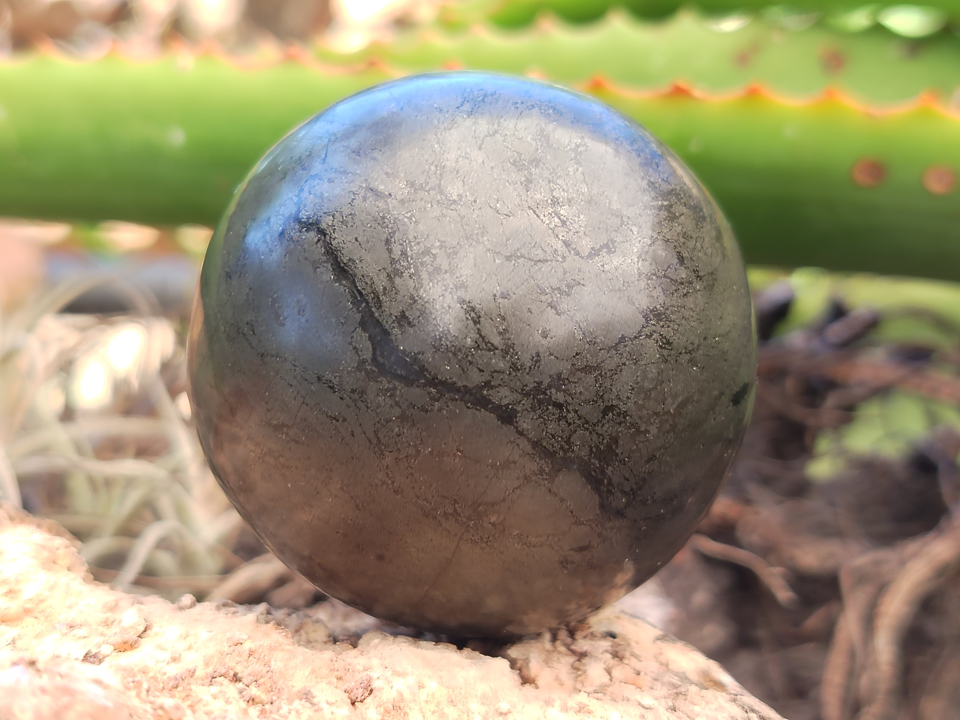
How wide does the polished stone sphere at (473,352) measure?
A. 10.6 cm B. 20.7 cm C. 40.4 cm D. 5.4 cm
D.
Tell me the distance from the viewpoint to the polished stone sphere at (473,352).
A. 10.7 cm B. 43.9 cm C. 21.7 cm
A.
